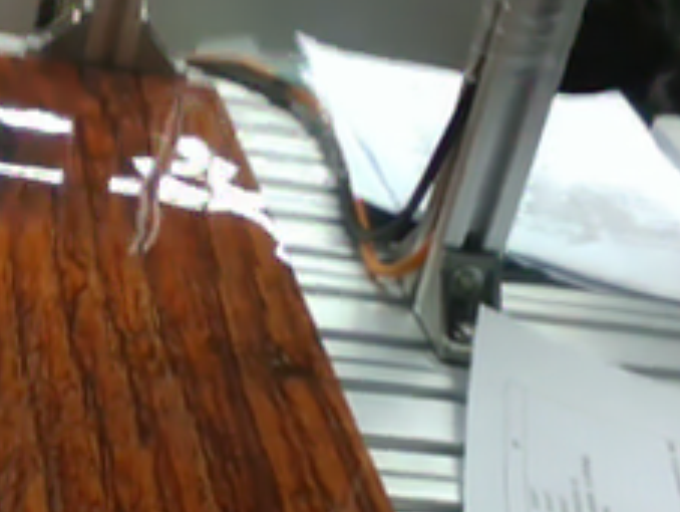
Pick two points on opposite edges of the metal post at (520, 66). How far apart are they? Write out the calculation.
Actual span ~ 3.5 cm
Edges: (476, 52), (559, 79)
Apparent span = sqrt((559 - 476)**2 + (79 - 52)**2) = 87 px
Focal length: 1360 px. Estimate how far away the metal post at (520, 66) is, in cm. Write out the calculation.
Depth = focal length * actual span / apparent span = 1360 * 3.5 / 87 = 54.7 cm
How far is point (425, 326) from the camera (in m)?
0.583
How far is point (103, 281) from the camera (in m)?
0.565
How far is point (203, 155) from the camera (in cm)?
71.7
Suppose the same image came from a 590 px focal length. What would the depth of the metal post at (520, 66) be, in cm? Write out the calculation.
Depth = focal length * actual span / apparent span = 590 * 3.5 / 87 = 23.7 cm
